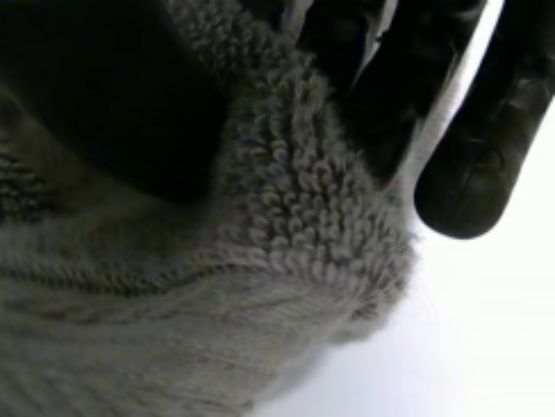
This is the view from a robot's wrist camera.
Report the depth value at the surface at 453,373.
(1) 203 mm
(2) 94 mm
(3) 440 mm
(1) 203 mm

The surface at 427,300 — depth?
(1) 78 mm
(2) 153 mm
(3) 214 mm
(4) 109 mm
(3) 214 mm

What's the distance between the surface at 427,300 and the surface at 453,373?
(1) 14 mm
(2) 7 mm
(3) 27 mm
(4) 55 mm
(3) 27 mm

